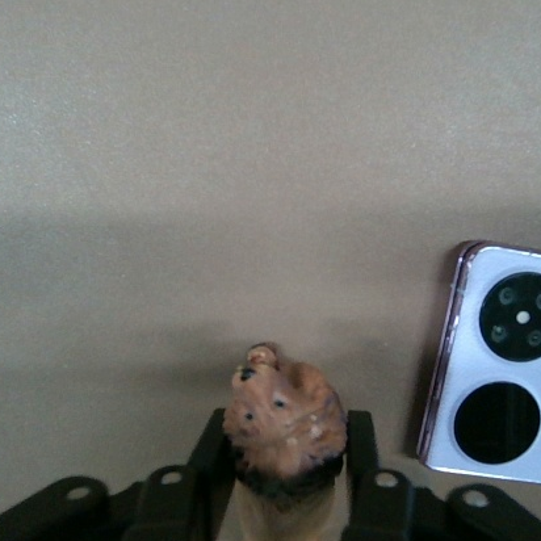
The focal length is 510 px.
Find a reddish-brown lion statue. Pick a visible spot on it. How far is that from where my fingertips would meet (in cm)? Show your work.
Where the fingertips would meet: pixel (291, 460), depth ≈ 16.4 cm
Reddish-brown lion statue: pixel (284, 427), depth ≈ 12.3 cm
Ahead = object depth − fingertip depth = 12.3 − 16.4 = -4.1 cm
Right of the fingertips ≈ 0.1 cm
Down from the fingertips ≈ -2.4 cm
Straight-line distance = √(ahead² + right² + down²) = √((-4.1)² + 0.1² + (-2.4)²) = 4.8 cm
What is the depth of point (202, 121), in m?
0.174
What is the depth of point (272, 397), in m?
0.124
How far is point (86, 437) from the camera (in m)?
0.188
